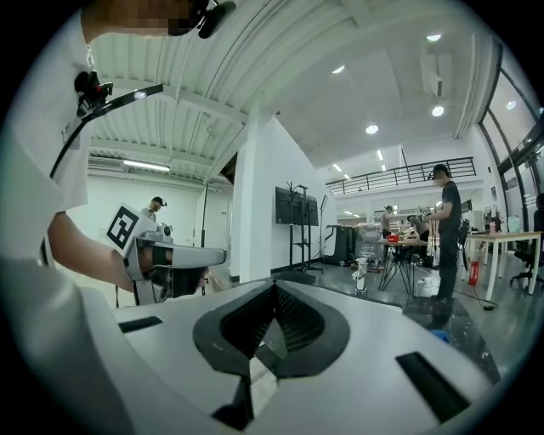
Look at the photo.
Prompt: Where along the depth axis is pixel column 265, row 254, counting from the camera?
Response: 121.3 centimetres

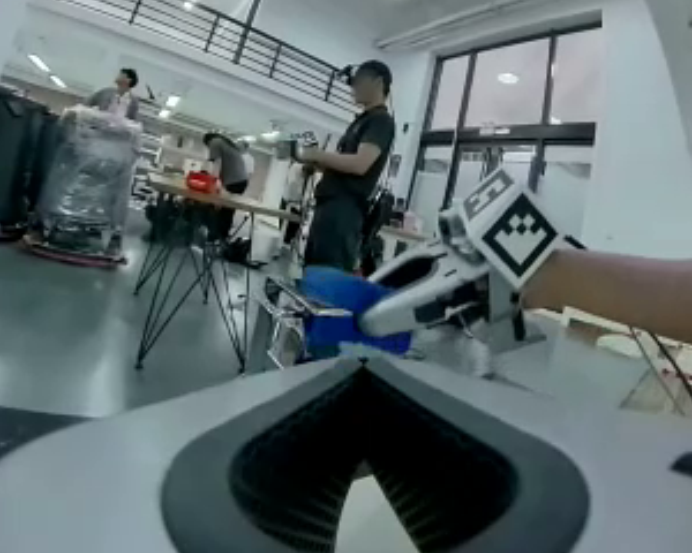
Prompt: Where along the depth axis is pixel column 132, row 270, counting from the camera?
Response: 242.6 centimetres

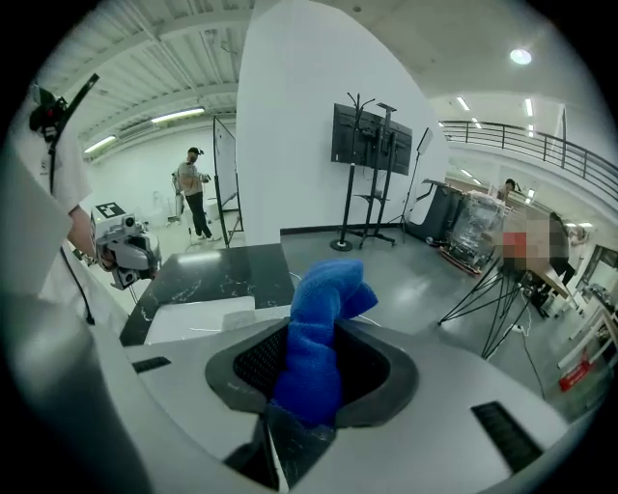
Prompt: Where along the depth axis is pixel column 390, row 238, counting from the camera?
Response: 188.7 centimetres

